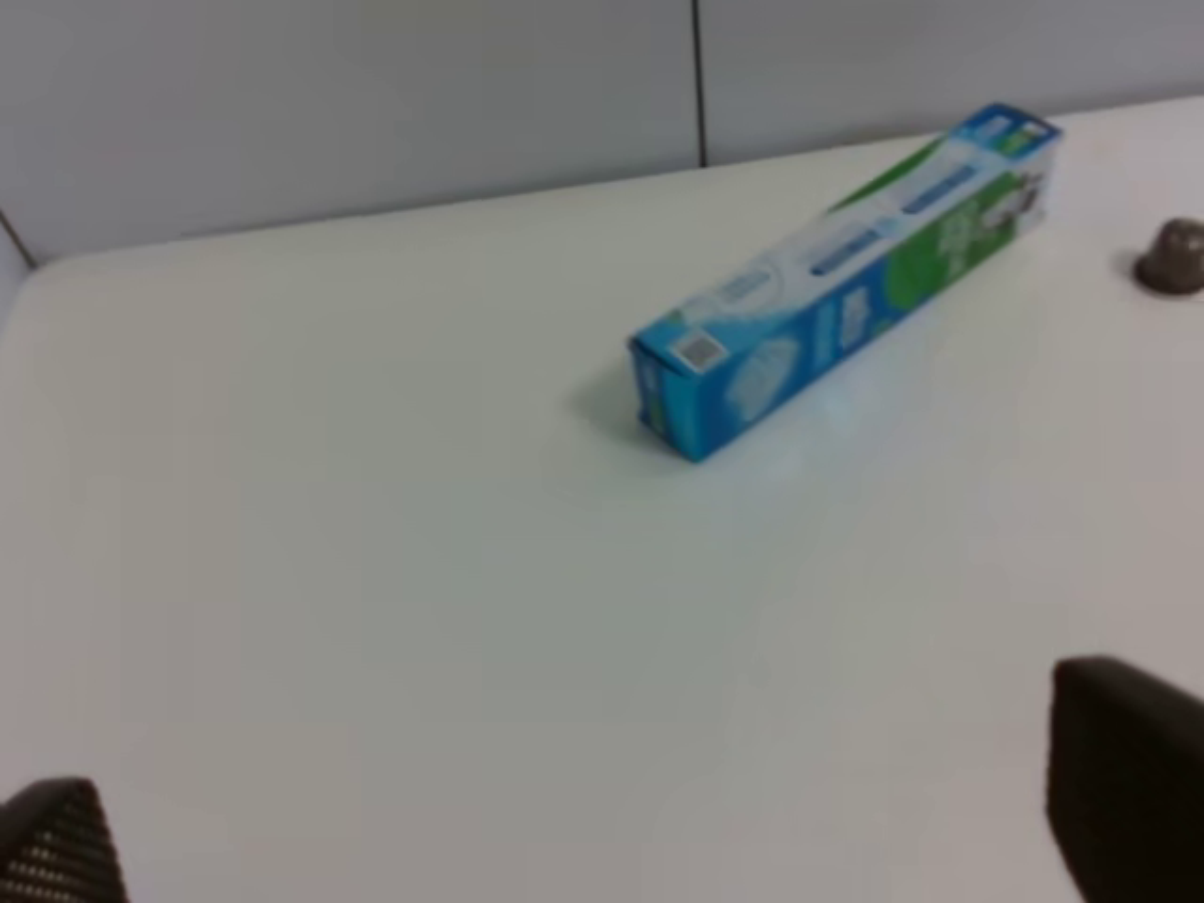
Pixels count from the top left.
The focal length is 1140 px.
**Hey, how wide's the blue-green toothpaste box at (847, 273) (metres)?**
0.065

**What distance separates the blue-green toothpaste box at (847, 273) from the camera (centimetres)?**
51.0

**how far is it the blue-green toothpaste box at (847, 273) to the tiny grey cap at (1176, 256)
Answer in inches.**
6.6

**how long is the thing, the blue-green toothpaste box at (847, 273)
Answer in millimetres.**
247

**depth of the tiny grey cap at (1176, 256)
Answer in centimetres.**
54.8

